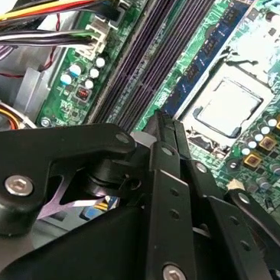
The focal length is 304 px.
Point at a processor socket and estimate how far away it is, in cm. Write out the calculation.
Pixel: (228, 107)
Opposite edges: (204, 136), (251, 76)
Size in the image = √((251 - 204)² + (136 - 76)²) = 76 px
Actual size ≈ 5.4 cm
Depth = focal length × actual size / size in the image = 304 × 5.4 / 76 = 21.6 cm
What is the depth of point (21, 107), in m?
0.237
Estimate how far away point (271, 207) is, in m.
0.273
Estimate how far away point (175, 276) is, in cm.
6.5
